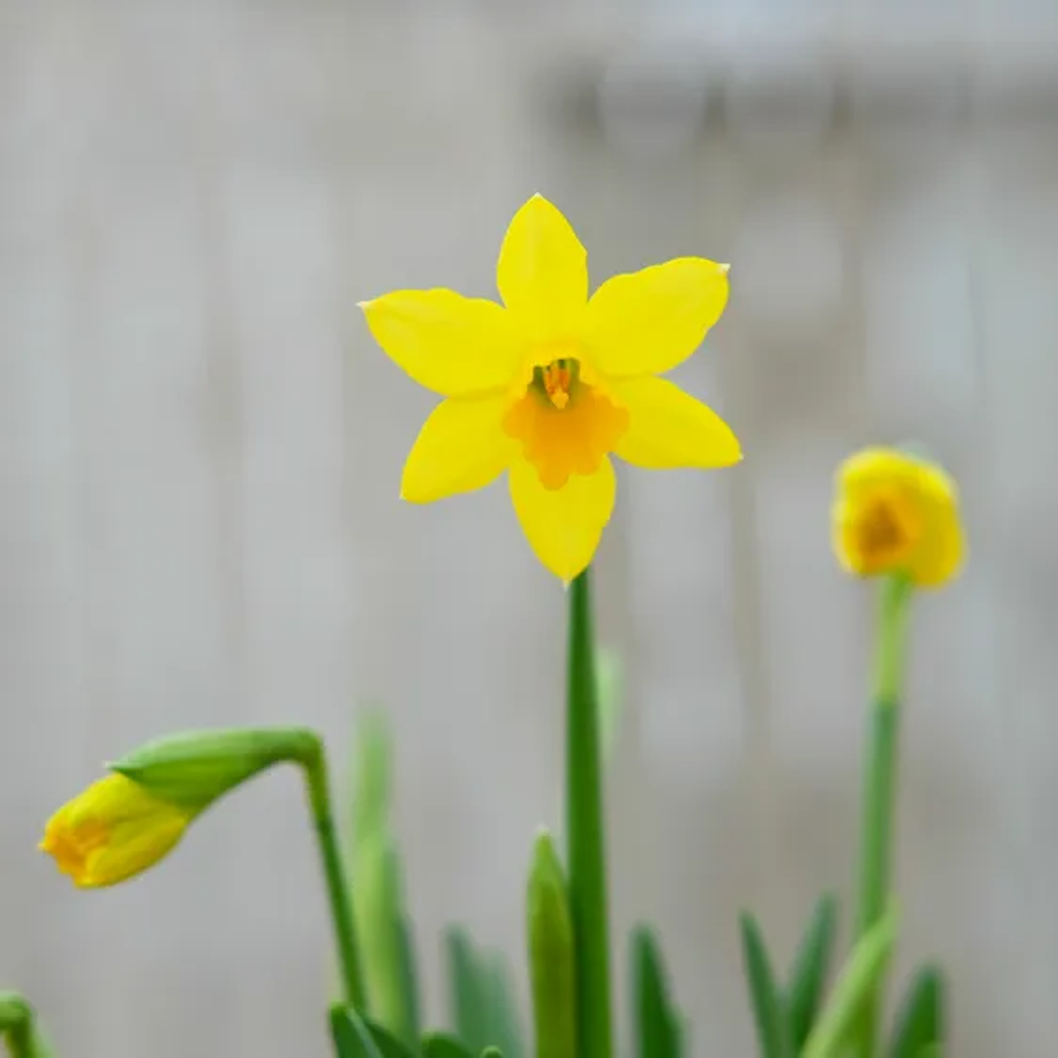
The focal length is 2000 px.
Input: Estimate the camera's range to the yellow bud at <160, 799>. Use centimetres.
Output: Approximately 28.9 centimetres.
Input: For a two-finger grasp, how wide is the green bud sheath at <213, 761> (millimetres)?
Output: Approximately 10 millimetres.
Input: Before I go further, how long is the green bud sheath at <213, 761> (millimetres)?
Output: Approximately 31 millimetres.
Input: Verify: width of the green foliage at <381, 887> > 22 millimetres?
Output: No.
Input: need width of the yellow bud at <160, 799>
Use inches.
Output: Approximately 0.6 inches.
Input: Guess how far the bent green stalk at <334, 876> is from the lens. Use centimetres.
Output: Approximately 30.4 centimetres.
